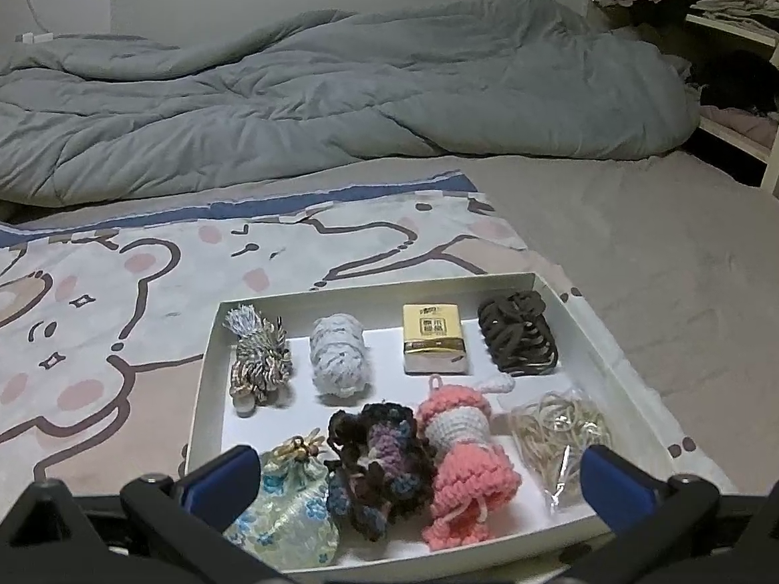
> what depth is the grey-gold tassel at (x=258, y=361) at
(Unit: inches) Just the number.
15.5
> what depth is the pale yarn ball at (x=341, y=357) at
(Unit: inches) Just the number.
15.6
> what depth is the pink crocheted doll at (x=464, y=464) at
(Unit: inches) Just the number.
11.8
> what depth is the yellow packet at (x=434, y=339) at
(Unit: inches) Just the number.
17.2
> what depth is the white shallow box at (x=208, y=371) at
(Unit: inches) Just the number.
14.8
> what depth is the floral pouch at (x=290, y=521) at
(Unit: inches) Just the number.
11.2
